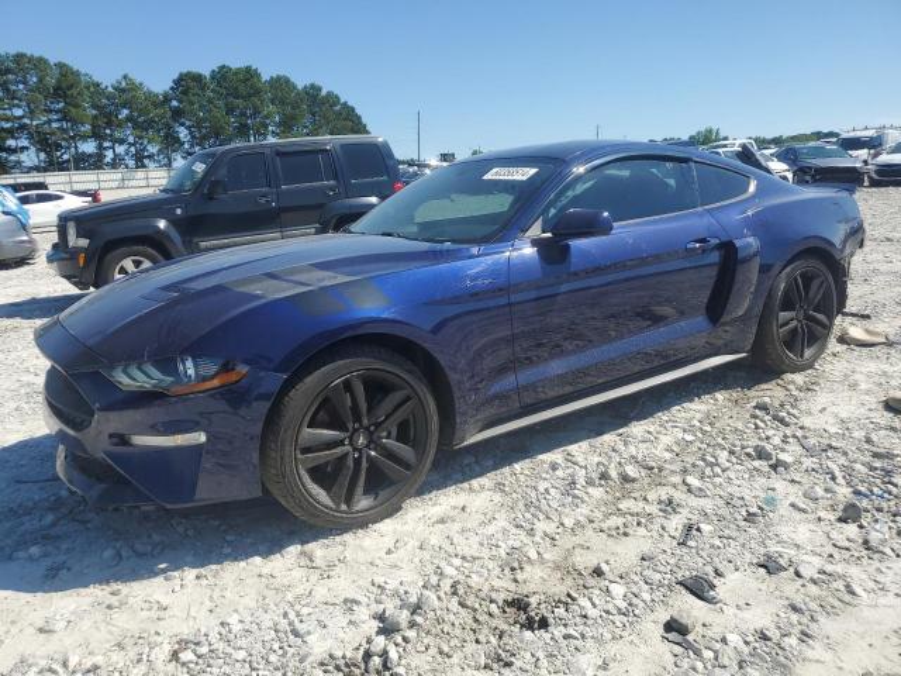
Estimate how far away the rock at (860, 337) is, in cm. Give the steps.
Opposite edges: (838, 335), (889, 341)
Physical size ≈ 38.7 cm
Size in pixels = √((889 − 838)² + (341 − 335)²) = 51 px
Focal length ≈ 710 px
Depth = focal length × physical size ÷ size in pixels = 710 × 38.7 ÷ 51 = 538.8 cm
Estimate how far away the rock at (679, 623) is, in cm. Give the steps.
Opposite edges: (665, 624), (697, 624)
Physical size ≈ 10.4 cm
Size in pixels = 697 − 665 = 32 px
Depth = focal length × physical size ÷ size in pixels = 710 × 10.4 ÷ 32 = 230.8 cm
